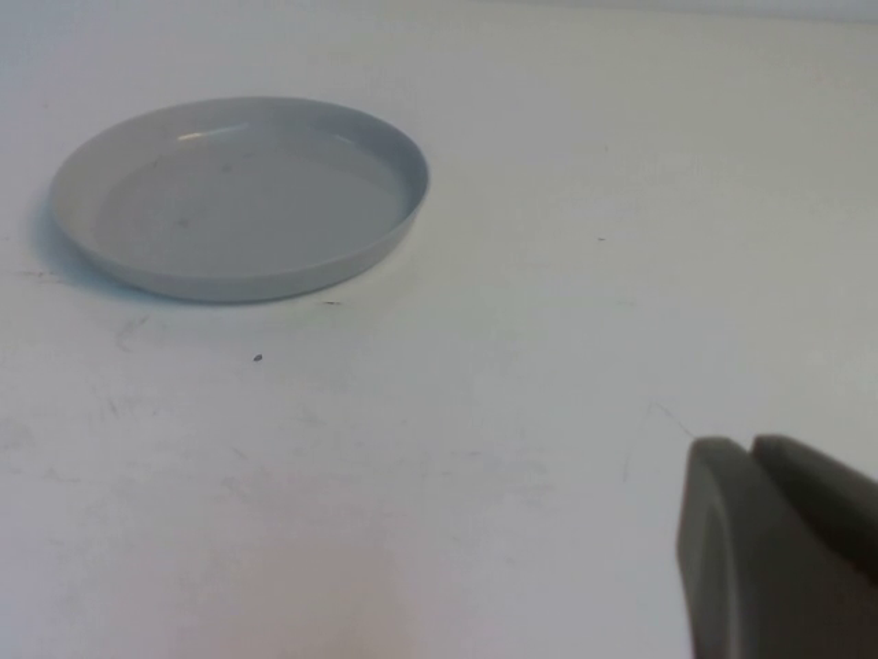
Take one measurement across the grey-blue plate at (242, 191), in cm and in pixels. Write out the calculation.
Physical span ≈ 16.3 cm
Edge pixels: (47, 201), (421, 201)
Span in pixels = 421 - 47 = 374 px
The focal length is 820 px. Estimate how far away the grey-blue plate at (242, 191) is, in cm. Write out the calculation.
Distance from the camera = focal length · physical span / span in pixels = 820 · 16.3 / 374 = 35.7 cm
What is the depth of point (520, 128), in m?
0.462
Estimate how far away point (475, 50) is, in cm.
54.4
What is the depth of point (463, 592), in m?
0.241
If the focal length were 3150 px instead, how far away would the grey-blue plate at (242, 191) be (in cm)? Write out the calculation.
Distance from the camera = focal length · physical span / span in pixels = 3150 · 16.3 / 374 = 137.3 cm
